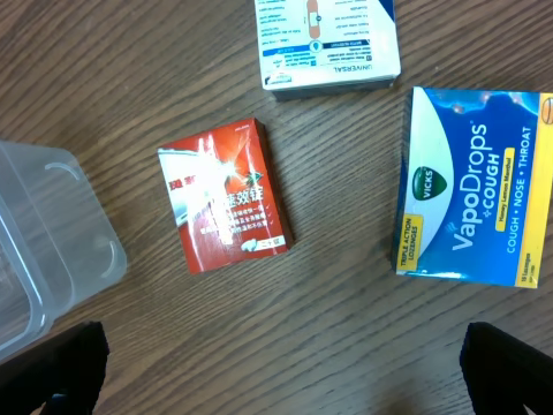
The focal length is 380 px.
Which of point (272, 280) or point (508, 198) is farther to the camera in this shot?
point (272, 280)

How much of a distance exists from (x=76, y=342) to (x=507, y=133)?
22.7cm

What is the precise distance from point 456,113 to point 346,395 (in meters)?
0.205

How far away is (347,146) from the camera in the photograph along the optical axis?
0.252 metres

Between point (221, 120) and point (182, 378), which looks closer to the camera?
point (221, 120)

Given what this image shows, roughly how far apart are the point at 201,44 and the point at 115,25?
0.225ft

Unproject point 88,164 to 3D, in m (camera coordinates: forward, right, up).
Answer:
(0.289, -0.146, 0.034)

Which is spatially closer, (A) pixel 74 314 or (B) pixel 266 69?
(B) pixel 266 69

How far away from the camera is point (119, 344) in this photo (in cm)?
29.9

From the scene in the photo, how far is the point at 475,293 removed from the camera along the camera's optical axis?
245mm

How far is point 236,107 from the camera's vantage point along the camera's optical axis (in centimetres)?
26.3

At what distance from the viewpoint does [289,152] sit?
0.259 metres

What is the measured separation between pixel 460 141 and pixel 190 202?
6.58 inches

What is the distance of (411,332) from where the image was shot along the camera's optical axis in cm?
25.5

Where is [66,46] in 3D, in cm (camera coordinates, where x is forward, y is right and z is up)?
(28.3, -16.0, 12.3)

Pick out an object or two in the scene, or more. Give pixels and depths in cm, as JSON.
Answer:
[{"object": "red cardboard box", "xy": [225, 197], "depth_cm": 23.8}]

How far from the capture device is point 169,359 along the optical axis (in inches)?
11.49

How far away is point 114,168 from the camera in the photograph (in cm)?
28.5
